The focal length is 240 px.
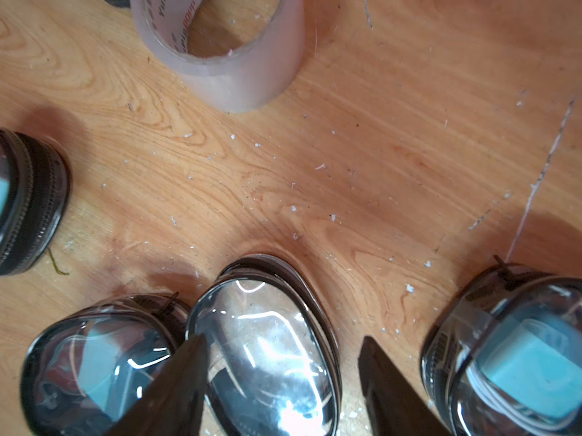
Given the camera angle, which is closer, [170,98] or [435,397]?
[435,397]

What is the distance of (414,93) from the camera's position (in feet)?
0.514

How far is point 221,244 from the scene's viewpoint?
16.8cm

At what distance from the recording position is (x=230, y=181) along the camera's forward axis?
0.168m

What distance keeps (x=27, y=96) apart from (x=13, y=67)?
0.026 metres

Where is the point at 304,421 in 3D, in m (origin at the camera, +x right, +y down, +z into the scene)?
(0.007, 0.105, 0.138)

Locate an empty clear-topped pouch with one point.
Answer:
[263,340]

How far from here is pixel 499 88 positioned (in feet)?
0.499

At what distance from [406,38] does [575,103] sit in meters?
0.106

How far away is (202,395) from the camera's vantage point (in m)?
0.096

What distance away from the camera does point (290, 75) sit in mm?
157

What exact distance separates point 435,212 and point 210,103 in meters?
0.161

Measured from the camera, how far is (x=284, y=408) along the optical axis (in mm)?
139

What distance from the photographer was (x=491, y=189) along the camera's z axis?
0.503ft

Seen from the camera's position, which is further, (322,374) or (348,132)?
(348,132)

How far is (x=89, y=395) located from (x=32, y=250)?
104 millimetres

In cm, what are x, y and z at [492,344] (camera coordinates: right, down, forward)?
(10.2, 6.0, 12.8)
